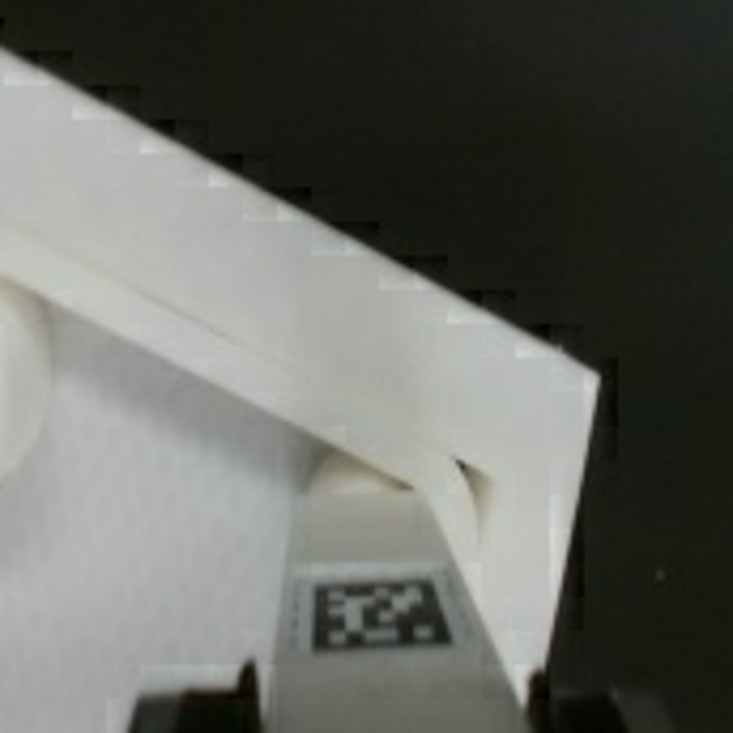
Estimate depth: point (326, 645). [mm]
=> It's about 94 millimeters away.
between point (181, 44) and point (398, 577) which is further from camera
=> Point (181, 44) sits farther back.
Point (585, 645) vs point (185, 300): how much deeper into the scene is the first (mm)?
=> Point (585, 645) sits 38 millimeters further back.
